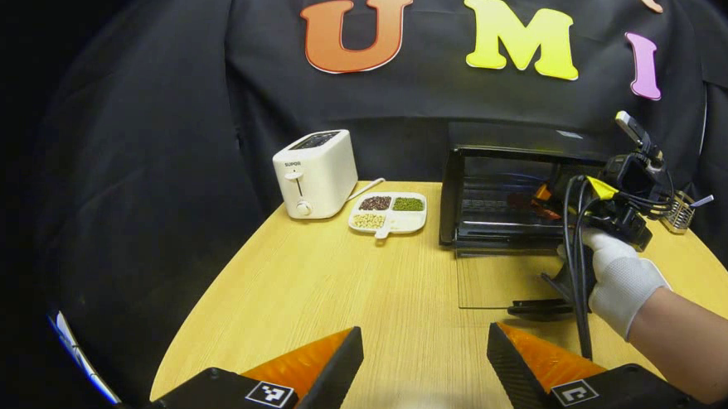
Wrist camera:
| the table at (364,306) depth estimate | 13.2 inches |
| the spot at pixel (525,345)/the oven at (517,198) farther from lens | the oven at (517,198) |
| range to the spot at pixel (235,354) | 10.7 inches |
